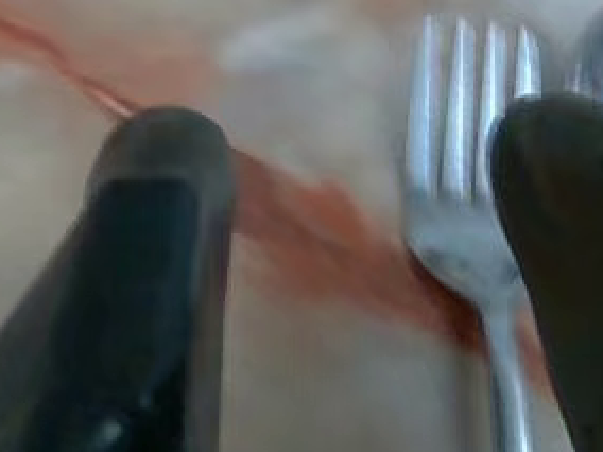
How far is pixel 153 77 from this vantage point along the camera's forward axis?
0.166m

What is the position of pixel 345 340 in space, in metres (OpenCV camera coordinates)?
(0.007, 0.018, 0.137)

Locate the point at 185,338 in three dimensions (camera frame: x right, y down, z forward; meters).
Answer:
(-0.009, 0.008, 0.065)

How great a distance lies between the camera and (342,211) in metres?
0.152

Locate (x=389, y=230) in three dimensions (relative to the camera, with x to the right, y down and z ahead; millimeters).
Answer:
(15, 1, 151)

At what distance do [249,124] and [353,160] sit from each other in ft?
0.069

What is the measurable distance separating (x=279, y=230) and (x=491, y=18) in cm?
7.9

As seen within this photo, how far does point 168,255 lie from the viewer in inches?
2.62

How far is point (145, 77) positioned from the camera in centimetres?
16.5

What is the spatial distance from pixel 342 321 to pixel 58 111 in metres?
0.067

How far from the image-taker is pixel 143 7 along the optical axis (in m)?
0.177

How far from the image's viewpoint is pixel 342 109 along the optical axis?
16.7 cm

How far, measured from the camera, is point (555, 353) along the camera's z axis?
0.089 metres

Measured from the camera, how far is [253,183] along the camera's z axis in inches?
6.04

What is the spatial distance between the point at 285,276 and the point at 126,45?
0.062 m

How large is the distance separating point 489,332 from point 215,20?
87mm

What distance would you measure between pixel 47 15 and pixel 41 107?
2.6cm

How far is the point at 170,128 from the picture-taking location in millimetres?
86
